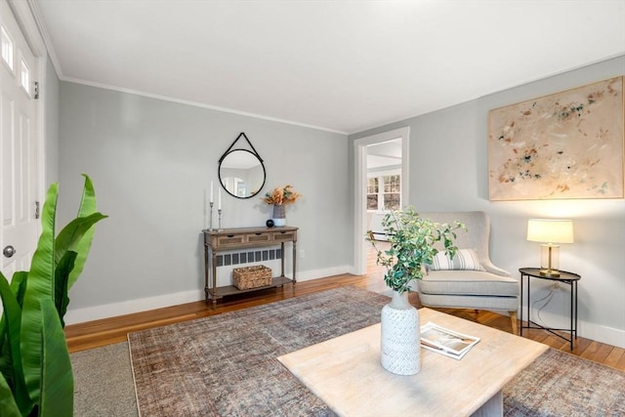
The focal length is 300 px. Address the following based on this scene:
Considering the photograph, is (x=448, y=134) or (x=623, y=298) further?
(x=448, y=134)

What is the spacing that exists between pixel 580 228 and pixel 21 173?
4061 millimetres

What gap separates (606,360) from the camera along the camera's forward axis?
7.07 ft

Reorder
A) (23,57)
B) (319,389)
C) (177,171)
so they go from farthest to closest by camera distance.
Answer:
(177,171) > (23,57) > (319,389)

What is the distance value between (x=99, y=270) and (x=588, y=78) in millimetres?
4699

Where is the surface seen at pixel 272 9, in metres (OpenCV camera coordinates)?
(-0.24, -1.20, 1.81)

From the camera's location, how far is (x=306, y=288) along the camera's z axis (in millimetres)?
3979

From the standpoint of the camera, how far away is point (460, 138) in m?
3.39

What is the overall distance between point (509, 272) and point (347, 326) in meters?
1.70

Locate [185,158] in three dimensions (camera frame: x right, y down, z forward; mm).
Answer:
(-1441, -563, 3404)

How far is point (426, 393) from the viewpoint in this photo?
3.77 ft

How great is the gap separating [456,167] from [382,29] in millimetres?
1981

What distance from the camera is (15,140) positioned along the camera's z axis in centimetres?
164

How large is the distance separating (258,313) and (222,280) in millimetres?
883

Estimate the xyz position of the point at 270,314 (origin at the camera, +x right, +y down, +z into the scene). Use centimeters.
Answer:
(-42, 105, 298)

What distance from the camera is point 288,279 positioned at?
387cm

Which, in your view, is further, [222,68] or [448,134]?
[448,134]

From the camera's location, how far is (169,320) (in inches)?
113

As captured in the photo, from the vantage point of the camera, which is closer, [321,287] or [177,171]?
[177,171]

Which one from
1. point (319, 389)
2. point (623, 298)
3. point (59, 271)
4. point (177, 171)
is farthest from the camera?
point (177, 171)

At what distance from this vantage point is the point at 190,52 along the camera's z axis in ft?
7.59

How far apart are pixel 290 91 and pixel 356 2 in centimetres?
143

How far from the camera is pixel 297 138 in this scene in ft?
14.1
